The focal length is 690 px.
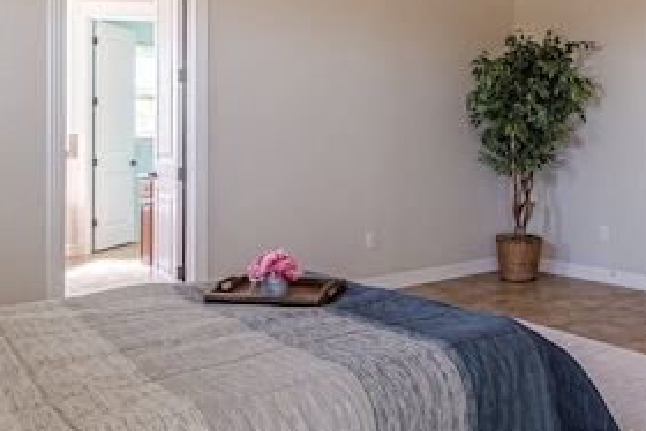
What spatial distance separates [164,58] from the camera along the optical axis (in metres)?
4.66

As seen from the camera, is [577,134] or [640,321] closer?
[640,321]

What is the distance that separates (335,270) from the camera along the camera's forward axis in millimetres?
4895

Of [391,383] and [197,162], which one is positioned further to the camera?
[197,162]

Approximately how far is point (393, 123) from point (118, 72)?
3.39 m

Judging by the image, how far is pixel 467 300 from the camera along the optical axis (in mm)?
4742

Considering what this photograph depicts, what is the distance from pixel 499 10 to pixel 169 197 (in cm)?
308

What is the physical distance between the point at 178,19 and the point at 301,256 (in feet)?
5.59

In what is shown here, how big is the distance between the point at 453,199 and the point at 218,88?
212 centimetres

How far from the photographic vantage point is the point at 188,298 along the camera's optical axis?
248cm

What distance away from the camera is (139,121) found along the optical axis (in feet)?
25.8

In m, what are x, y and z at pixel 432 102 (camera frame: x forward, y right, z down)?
(5.29, 0.87, -0.89)

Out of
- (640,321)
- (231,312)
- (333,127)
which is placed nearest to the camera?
(231,312)

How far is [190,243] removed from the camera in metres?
4.38

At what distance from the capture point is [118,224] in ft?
24.2

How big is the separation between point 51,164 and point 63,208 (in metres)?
0.24

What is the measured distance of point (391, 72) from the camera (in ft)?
16.6

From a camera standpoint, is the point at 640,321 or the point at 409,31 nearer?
the point at 640,321

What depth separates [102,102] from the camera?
7.11 meters

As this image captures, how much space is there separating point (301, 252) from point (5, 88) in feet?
6.39

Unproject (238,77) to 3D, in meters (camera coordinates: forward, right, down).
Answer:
(4.43, -0.50, -0.88)

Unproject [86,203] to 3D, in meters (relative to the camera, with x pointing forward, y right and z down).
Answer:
(7.01, -2.13, -0.15)

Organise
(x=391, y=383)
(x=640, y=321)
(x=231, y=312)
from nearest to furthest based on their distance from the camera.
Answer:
(x=391, y=383), (x=231, y=312), (x=640, y=321)
